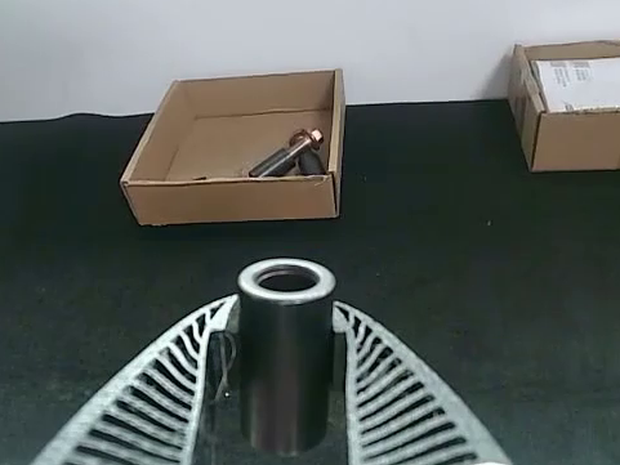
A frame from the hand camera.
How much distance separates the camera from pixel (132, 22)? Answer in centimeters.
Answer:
51.7 centimeters
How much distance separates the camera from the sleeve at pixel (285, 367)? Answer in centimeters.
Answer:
12.1 centimeters
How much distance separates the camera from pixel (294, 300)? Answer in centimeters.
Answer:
11.5 centimeters
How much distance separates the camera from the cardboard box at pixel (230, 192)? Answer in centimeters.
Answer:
42.7 centimeters
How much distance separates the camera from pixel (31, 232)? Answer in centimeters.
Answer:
49.6 centimeters
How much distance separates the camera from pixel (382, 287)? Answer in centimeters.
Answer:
38.7 centimeters
